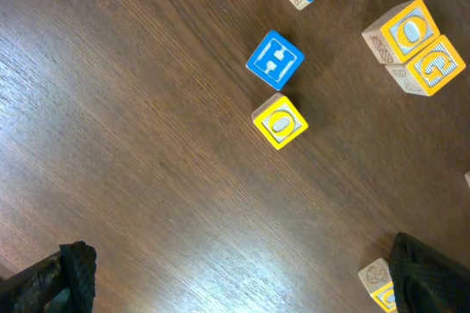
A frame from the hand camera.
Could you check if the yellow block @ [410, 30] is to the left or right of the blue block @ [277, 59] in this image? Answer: Right.
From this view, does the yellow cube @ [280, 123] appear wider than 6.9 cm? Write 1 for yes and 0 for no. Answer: 0
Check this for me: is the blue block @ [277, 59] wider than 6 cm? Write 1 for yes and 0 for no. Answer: 0
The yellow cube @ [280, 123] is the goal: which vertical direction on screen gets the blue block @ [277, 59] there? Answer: Down.
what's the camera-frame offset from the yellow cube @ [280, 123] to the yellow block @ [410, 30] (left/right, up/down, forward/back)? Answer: Right by 8.4 cm, then up by 6.0 cm, then back by 2.2 cm.
